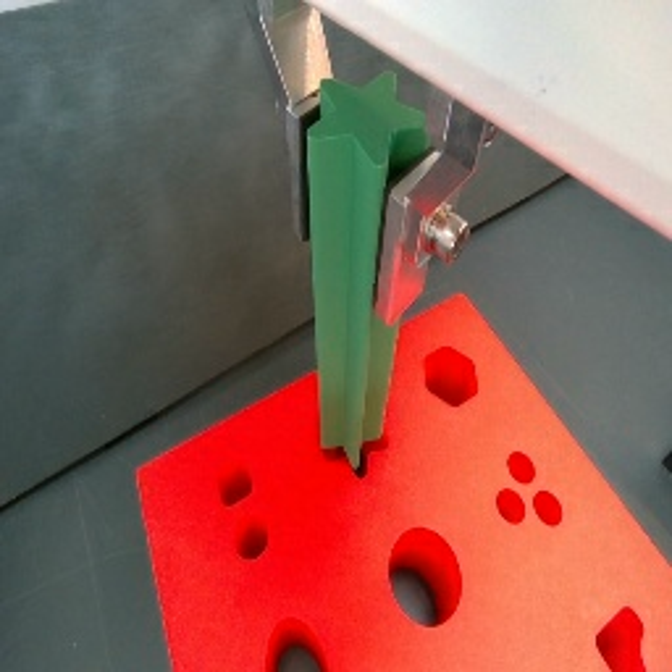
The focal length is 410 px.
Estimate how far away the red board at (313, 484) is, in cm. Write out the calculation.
Actual span ~ 25.5 cm
Edge pixels: (140, 484), (605, 484)
Apparent span = 605 - 140 = 465 px
Distance = focal length * actual span / apparent span = 410 * 25.5 / 465 = 22.5 cm
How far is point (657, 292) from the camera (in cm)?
37.2
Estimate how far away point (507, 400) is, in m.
0.251
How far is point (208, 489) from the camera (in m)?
0.221
